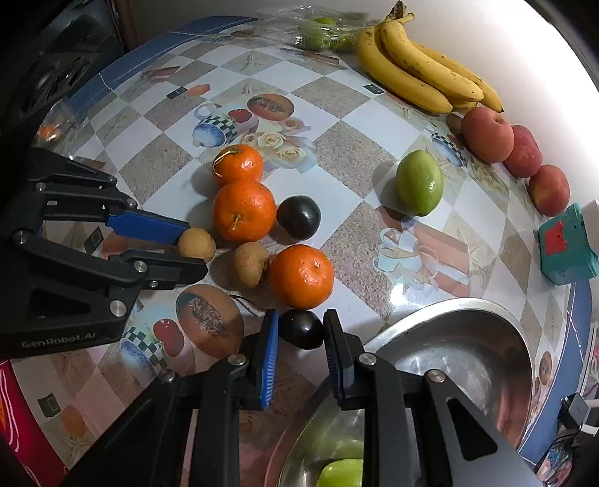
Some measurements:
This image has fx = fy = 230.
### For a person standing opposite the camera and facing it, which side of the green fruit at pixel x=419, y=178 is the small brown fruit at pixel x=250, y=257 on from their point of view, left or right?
right

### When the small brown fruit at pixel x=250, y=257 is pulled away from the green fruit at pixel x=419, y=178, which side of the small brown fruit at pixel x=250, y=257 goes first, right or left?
left

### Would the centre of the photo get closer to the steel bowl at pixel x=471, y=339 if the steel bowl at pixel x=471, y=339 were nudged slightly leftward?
yes

